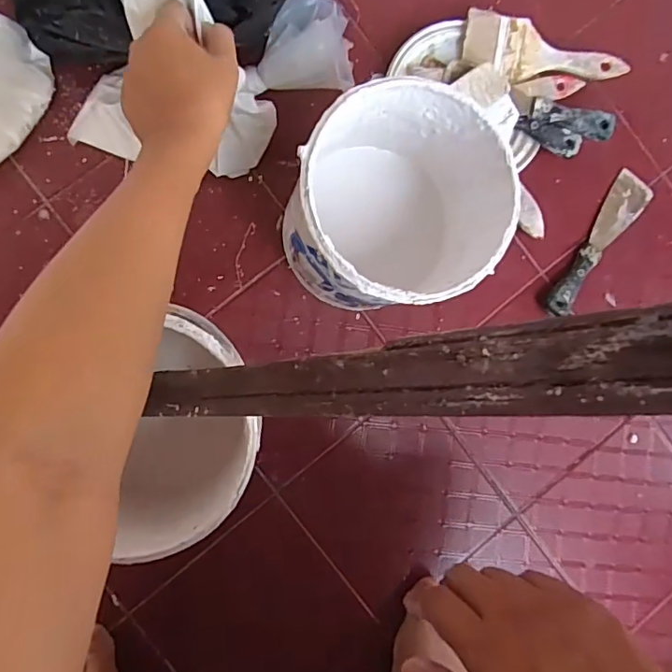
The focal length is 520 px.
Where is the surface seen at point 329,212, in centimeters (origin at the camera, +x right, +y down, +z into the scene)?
(-1.0, -13.7, 57.4)

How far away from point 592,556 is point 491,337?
1.760ft

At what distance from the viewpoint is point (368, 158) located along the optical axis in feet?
1.801

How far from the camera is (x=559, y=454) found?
648 mm

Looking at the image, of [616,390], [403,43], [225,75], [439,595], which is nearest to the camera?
[616,390]

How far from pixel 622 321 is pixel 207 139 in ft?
0.927

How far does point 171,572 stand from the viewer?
1.847ft

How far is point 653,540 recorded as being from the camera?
2.203ft

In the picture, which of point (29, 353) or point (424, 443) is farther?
point (424, 443)

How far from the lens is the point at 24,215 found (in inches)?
20.97

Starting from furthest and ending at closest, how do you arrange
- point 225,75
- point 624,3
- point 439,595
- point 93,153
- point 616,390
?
point 624,3, point 93,153, point 225,75, point 439,595, point 616,390

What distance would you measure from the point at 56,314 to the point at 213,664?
501 millimetres

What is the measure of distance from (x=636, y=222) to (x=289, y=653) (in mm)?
647

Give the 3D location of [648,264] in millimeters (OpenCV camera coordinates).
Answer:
(376, -90, 675)

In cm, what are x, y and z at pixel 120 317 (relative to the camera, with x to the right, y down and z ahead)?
(-11.3, -1.0, 26.2)

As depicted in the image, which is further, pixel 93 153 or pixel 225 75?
pixel 93 153

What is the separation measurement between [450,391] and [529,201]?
443mm

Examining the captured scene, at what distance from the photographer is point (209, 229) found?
1.866 ft

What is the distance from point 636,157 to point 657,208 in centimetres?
6.9

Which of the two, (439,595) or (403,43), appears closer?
(439,595)

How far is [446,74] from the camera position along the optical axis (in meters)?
0.590

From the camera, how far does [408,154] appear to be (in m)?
0.539

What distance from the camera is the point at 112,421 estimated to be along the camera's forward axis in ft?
0.824
